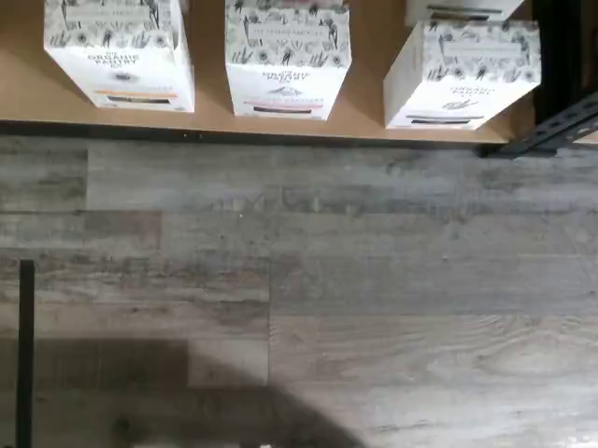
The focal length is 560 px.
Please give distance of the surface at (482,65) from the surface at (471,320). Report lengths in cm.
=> Approx. 37.5 cm.
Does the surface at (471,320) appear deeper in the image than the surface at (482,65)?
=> Yep.
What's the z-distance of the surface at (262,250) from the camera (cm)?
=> Approx. 77.4 cm.
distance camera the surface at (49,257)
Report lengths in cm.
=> Approx. 75.1 cm.
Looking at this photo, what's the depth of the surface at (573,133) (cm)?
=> Approx. 69.3 cm.
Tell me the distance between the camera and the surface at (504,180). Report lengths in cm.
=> Approx. 81.5 cm.
